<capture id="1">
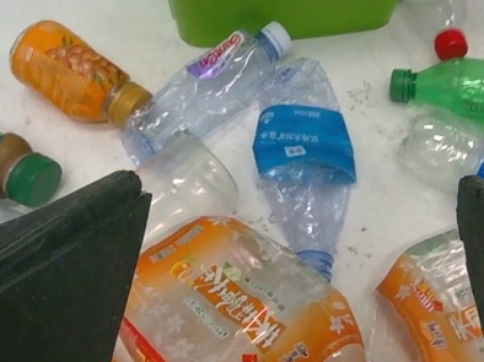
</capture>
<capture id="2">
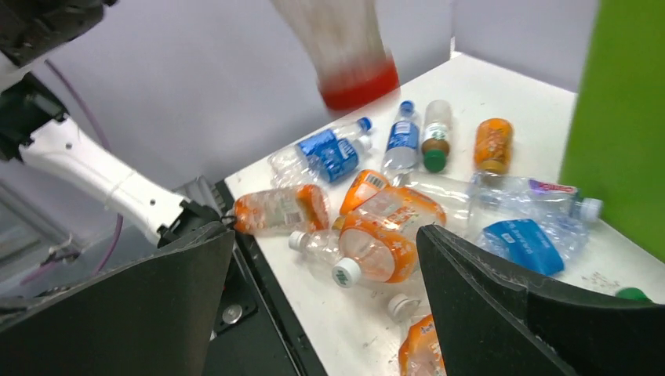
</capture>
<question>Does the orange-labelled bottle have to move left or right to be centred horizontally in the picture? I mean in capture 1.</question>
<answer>right</answer>
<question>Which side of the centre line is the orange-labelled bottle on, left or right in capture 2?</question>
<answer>right</answer>
